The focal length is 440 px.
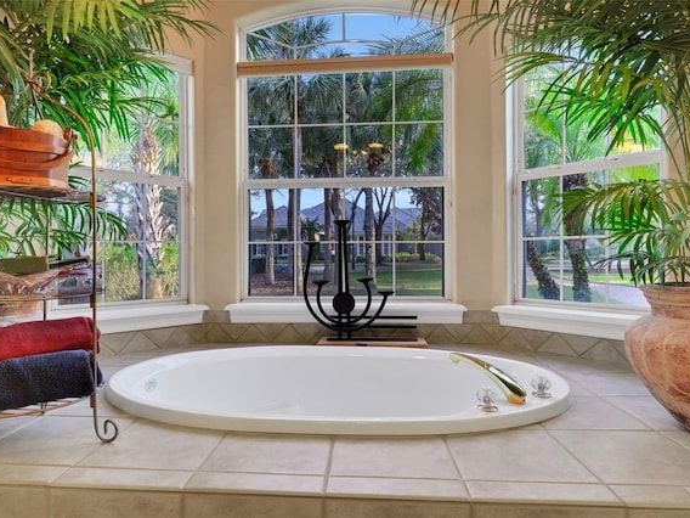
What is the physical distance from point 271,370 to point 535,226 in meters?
1.71

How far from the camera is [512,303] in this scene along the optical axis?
2.62 m

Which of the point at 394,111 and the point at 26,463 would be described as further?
the point at 394,111

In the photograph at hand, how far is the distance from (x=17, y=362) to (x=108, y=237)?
4.45ft

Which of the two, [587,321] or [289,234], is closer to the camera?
[587,321]

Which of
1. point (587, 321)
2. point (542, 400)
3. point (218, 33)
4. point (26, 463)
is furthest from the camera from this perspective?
point (218, 33)

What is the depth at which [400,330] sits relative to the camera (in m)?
2.61

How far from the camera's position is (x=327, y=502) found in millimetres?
954

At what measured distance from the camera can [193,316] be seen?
8.67 ft

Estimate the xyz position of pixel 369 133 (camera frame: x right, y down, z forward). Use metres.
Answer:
(0.16, -0.80, 2.77)

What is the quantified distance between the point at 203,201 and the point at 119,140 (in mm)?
574

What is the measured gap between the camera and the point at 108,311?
2.37 meters

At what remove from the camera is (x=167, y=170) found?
269cm

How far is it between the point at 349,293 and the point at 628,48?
5.49 ft

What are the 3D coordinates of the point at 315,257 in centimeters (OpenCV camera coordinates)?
(-19, -1, 279)

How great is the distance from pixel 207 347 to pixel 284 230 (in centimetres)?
86

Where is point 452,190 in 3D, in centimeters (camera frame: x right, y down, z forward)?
(66, -42, 270)

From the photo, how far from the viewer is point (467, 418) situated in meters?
1.28

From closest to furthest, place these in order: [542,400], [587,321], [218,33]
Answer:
[542,400]
[587,321]
[218,33]

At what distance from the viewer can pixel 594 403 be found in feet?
5.22

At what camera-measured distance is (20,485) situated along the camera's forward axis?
1010 mm

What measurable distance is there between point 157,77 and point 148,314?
1331mm

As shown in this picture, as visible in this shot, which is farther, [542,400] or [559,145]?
[559,145]
